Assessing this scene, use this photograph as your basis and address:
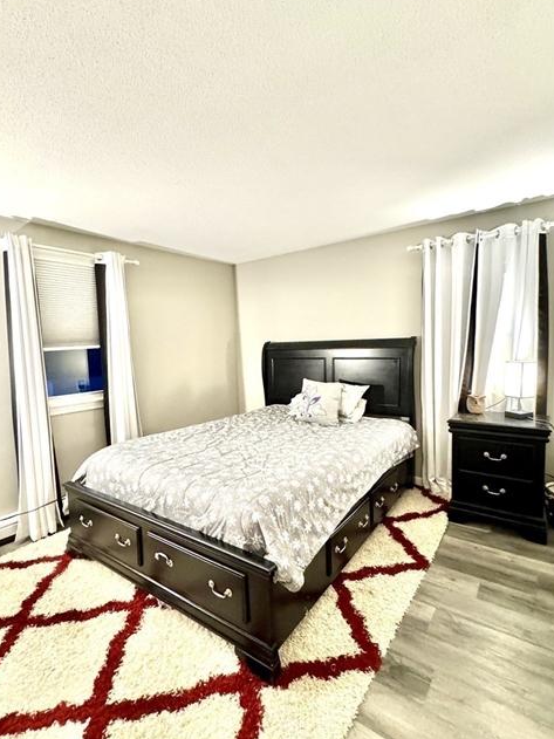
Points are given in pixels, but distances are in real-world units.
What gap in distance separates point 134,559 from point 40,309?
2170 mm

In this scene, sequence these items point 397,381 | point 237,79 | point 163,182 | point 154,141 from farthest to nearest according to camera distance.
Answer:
point 397,381 → point 163,182 → point 154,141 → point 237,79

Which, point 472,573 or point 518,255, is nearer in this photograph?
point 472,573

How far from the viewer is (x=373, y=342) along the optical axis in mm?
3592

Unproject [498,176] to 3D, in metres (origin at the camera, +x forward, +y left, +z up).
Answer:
(2.27, -1.43, 1.24)

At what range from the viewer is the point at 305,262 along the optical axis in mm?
4085

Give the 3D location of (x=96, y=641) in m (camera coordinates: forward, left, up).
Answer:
(1.75, 0.88, -1.33)

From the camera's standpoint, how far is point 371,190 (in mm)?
2468

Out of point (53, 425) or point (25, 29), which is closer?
point (25, 29)

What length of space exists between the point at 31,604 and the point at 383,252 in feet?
12.5

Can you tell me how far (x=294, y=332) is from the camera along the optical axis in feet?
13.8

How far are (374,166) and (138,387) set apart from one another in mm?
2924

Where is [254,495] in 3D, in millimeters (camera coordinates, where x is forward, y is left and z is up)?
(1688, 100, -604)

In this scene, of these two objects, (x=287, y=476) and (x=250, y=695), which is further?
(x=287, y=476)

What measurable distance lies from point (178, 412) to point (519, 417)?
3.34 m

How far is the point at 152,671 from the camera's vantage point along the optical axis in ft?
5.15

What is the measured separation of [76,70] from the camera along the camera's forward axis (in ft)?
4.54

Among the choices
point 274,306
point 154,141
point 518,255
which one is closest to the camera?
point 154,141

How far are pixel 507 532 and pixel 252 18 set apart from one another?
3246 mm

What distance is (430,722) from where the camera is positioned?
1290mm

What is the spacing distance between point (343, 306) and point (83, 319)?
2552mm

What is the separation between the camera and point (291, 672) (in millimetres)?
1526

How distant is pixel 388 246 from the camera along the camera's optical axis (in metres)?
3.52
